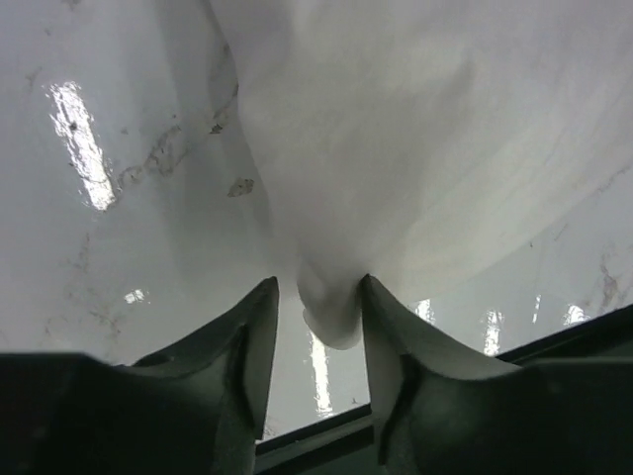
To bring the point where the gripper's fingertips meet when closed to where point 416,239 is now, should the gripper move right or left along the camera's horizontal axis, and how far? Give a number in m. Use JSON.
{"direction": "right", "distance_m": 0.048}

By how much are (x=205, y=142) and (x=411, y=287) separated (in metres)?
0.123

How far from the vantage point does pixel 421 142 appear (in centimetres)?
17.1

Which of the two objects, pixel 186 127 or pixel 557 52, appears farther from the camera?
pixel 557 52

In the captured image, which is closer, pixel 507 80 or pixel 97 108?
pixel 97 108

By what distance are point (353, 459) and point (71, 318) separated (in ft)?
0.584

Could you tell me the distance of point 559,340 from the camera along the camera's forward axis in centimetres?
27.4

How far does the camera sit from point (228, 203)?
152mm

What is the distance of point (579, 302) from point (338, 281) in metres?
0.193

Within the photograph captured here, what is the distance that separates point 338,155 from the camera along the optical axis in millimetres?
161

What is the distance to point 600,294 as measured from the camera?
26.9cm

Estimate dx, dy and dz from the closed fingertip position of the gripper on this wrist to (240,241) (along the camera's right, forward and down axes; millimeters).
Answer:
(-32, 11, -18)

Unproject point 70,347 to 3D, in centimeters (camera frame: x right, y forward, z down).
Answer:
(-9.9, 15.1, 4.3)

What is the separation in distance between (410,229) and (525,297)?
108 mm

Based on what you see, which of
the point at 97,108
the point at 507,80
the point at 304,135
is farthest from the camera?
the point at 507,80

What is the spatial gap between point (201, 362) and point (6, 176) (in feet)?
0.341

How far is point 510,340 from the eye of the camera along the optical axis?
0.250 m

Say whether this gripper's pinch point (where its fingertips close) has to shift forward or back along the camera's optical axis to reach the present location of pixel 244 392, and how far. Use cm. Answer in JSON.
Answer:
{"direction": "back", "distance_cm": 6.3}

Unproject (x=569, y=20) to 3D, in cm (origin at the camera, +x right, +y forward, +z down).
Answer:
(11.3, 17.5, -10.0)

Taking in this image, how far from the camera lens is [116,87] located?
12.6 centimetres

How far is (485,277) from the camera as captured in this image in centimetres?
22.0

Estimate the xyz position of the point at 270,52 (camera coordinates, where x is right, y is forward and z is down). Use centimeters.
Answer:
(-1.8, 13.6, -6.6)

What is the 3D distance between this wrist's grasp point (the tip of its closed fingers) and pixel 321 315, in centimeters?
3.2

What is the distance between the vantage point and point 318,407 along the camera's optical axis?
21.1cm

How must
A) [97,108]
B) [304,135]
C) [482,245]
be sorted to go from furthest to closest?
[482,245] → [304,135] → [97,108]

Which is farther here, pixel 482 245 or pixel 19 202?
pixel 482 245
